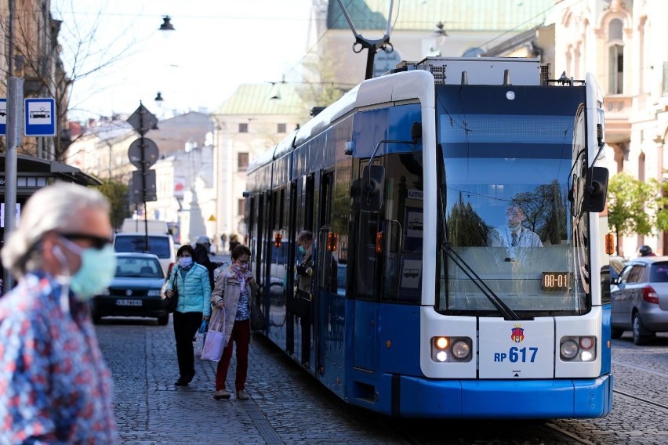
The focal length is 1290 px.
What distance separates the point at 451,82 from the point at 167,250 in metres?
24.5

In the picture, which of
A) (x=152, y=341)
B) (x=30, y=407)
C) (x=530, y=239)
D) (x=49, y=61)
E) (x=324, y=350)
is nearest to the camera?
(x=30, y=407)

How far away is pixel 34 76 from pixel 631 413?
24.3 meters

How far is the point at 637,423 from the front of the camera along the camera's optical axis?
37.7ft

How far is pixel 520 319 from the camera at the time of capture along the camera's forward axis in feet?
32.0

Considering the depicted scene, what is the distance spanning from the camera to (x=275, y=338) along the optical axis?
17.1 meters

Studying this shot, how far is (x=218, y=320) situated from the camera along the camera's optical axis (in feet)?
43.9

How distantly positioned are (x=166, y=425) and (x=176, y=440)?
0.96 meters

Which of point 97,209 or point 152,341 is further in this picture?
point 152,341

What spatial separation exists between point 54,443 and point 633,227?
34768 mm

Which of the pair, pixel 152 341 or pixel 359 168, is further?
pixel 152 341

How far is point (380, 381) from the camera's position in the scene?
33.3ft

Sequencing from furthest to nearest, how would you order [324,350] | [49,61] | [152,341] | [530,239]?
[49,61]
[152,341]
[324,350]
[530,239]

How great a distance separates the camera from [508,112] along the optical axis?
33.1 feet

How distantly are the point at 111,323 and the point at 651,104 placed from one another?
2202cm

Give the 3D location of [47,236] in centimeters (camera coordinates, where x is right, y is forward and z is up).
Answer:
(-84, 378, -4)

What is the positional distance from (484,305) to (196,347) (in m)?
10.2

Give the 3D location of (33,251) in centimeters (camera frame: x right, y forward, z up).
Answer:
(-88, 378, -9)

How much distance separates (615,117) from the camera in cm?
4391

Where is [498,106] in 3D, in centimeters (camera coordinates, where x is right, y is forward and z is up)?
(128, 1008, 90)

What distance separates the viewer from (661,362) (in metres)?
18.5

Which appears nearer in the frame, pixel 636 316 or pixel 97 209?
pixel 97 209

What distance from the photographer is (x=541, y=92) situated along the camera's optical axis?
10141 millimetres
